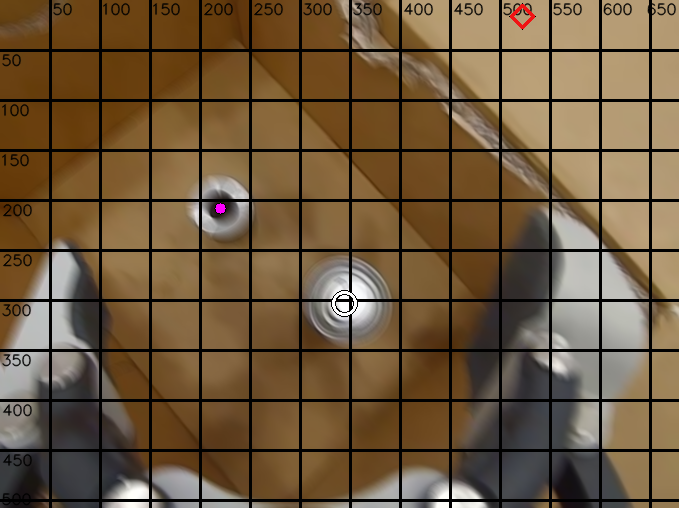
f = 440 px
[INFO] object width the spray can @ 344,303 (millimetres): 44
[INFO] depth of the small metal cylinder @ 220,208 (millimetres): 295
